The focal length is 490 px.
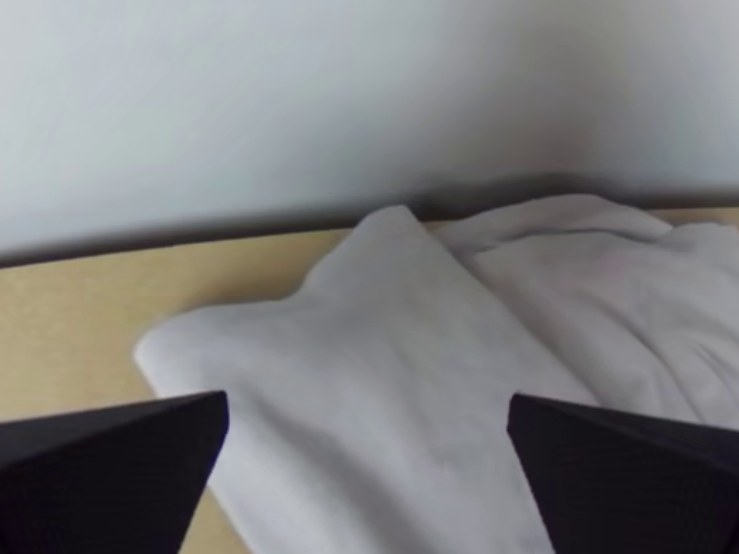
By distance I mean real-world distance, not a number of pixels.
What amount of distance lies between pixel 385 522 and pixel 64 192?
200 millimetres

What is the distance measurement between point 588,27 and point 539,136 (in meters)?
0.07

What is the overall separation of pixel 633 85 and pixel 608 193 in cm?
10.0

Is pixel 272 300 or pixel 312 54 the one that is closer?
pixel 312 54

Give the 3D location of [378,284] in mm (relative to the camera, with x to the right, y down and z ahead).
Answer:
(4, 3, 216)

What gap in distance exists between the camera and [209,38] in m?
0.15

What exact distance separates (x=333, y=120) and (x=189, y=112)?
0.06 m

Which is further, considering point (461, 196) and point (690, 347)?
point (461, 196)

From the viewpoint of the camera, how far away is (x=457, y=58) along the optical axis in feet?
0.61

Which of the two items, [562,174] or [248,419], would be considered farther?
[562,174]

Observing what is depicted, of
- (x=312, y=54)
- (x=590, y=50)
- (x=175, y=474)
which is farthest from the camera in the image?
(x=590, y=50)

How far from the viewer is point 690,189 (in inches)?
12.42

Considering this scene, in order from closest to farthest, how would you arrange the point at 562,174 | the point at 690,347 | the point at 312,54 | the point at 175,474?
the point at 175,474 → the point at 312,54 → the point at 690,347 → the point at 562,174

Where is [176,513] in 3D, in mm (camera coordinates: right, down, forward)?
(-36, 44, 78)

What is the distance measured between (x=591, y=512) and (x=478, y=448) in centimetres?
11.9

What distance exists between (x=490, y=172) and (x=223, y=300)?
0.15 m

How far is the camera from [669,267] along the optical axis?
241 mm

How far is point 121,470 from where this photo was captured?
0.06 meters

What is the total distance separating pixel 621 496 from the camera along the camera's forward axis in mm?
62

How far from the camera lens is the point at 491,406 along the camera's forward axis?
19.4 cm

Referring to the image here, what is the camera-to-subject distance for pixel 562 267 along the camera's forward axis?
23.2 cm

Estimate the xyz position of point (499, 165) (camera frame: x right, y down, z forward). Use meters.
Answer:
(0.071, -0.061, 0.254)

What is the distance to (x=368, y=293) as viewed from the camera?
21.3 centimetres
